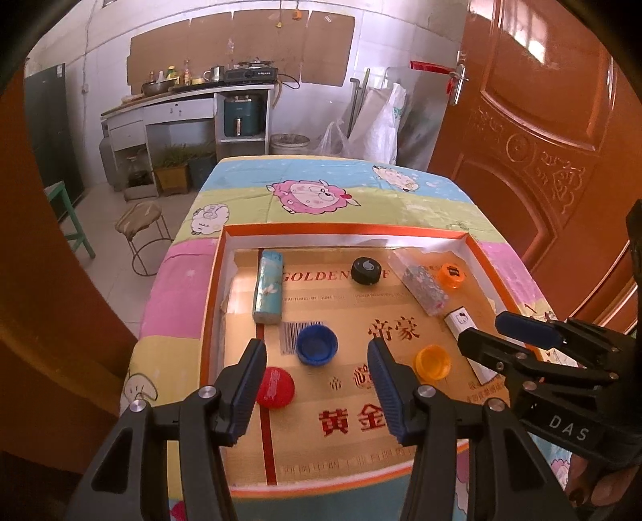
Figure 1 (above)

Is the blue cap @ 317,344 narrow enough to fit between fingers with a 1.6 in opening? Yep.
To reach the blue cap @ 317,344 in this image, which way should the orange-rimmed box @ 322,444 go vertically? Up.
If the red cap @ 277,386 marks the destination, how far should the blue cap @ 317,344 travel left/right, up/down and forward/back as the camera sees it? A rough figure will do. Left: 1 in, down: 1 in and back: 1 in.
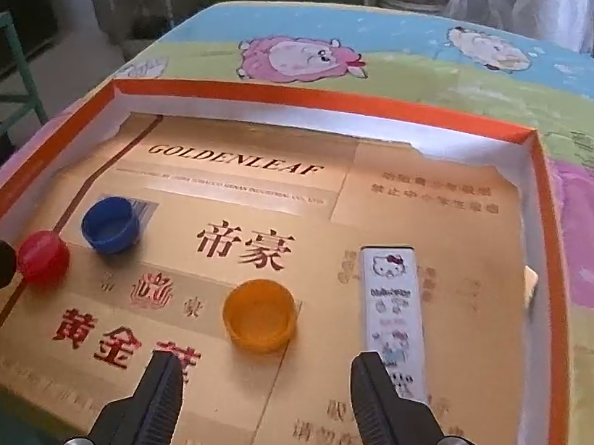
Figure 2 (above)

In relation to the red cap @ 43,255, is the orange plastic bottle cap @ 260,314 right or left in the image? Right.
